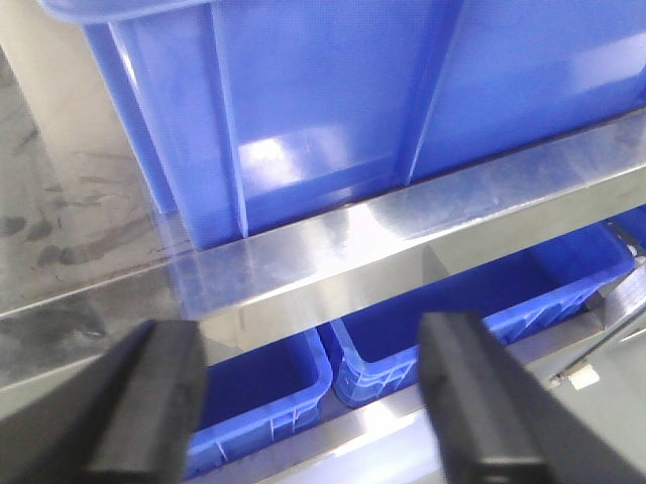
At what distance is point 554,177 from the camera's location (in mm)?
302

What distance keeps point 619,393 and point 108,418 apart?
1.34 m

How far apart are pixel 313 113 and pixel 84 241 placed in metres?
0.15

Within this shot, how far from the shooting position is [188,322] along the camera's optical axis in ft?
0.37

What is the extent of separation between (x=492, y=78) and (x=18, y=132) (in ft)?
0.96

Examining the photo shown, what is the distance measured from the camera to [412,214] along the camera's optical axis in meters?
0.28

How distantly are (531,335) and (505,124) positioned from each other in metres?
0.59

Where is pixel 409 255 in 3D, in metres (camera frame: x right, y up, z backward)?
(0.055, -0.020, -0.277)

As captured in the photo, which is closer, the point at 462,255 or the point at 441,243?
the point at 441,243

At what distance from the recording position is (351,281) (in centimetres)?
27.1

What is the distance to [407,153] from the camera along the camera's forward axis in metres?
0.28

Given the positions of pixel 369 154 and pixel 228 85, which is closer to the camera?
pixel 228 85

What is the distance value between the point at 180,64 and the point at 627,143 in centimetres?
28.4

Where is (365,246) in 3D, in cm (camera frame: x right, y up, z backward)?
(3.0, -1.4, -26.9)

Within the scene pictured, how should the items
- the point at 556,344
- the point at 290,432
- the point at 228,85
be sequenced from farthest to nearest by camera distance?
the point at 556,344 → the point at 290,432 → the point at 228,85

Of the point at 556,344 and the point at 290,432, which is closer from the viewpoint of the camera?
the point at 290,432

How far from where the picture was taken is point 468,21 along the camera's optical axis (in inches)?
8.56

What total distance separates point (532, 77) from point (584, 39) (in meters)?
0.03

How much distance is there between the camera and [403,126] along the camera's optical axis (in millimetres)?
258

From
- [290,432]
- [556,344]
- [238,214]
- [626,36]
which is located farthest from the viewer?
[556,344]

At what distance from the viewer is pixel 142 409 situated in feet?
0.28

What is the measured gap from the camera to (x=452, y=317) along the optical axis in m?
0.11

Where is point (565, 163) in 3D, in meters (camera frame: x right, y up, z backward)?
(0.157, 0.035, -0.308)
